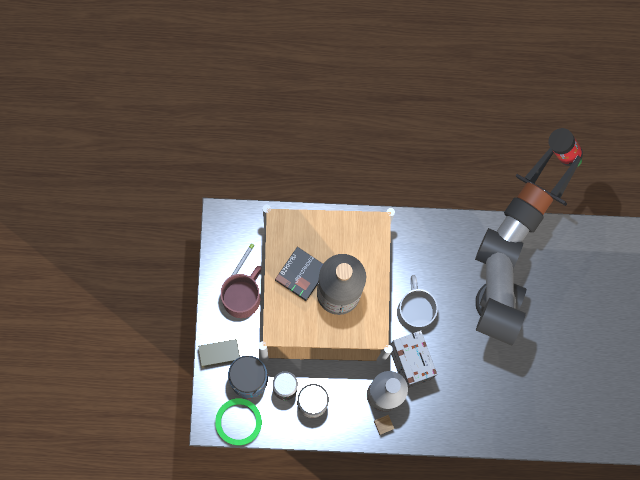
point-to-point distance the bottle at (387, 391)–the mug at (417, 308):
0.36 metres.
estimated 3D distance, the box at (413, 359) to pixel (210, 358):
0.44 metres.
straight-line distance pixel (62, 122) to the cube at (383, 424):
1.44 metres.
